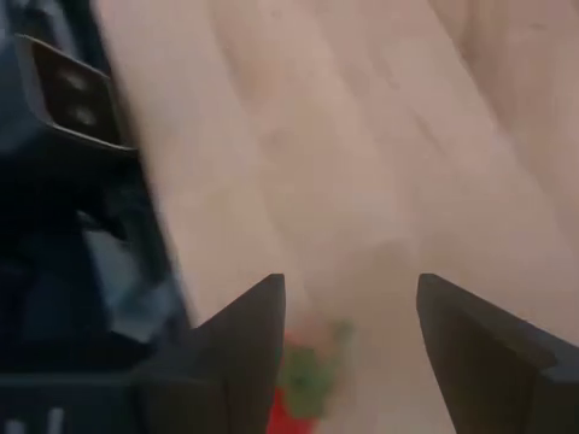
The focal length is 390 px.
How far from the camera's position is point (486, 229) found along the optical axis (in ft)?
0.460

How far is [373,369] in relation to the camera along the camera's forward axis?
14.8 centimetres

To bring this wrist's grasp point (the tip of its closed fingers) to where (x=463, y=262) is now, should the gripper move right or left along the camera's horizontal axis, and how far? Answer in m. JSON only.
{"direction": "right", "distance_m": 0.046}

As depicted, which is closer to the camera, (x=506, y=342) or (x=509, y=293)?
(x=506, y=342)

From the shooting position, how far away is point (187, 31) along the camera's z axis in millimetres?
195

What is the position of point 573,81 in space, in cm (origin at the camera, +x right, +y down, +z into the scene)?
(10.5, -5.0, 13.6)

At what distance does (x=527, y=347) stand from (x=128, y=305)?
172 millimetres

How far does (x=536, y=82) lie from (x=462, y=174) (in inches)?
1.73

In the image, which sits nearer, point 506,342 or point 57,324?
point 506,342

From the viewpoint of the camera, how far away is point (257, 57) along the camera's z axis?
18.0 centimetres

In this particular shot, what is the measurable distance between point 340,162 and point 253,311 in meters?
0.097

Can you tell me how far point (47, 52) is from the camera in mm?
169

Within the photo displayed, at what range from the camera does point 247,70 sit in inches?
7.14

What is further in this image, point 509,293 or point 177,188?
point 177,188

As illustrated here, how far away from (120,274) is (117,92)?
9.1 cm

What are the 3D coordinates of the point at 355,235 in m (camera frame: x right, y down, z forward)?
(0.027, 0.008, 0.156)

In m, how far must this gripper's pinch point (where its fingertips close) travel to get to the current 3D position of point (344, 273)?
0.048

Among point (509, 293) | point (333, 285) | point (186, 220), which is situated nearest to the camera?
point (509, 293)

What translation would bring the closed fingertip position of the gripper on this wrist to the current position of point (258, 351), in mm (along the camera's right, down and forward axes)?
(-25, 6, -33)

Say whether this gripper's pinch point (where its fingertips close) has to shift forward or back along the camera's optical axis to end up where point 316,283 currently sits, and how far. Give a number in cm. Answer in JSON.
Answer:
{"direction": "forward", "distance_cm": 5.1}

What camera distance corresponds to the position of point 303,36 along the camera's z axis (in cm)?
17.4

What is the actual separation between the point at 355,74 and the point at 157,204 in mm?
108

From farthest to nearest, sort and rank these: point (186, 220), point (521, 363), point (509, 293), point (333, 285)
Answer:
point (186, 220), point (333, 285), point (509, 293), point (521, 363)

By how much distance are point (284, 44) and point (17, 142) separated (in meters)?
0.113

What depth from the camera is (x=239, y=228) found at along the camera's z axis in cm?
17.4

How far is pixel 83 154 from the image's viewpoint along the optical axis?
0.562ft

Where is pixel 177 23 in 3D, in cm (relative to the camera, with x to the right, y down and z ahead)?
(-5.5, -9.6, 19.7)
